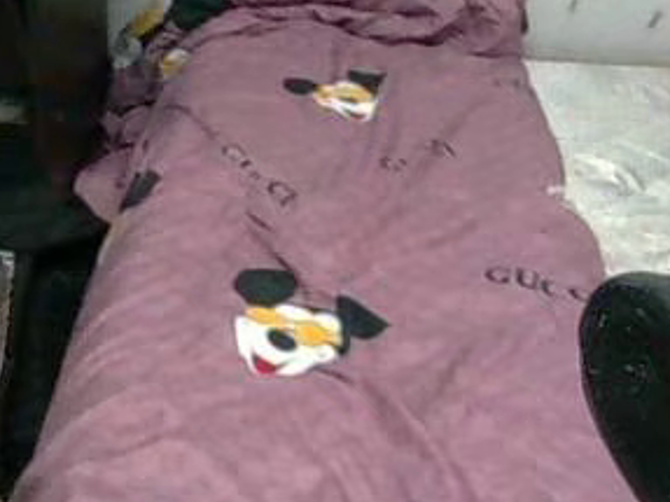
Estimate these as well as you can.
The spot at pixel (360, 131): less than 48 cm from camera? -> Nope.
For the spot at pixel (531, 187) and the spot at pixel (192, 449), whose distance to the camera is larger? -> The spot at pixel (531, 187).
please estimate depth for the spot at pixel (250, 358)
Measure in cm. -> Approx. 71.5 cm.
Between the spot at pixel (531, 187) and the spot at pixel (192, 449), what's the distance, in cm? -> Approx. 48.4 cm.
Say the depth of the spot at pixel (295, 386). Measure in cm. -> Approx. 68.9 cm.
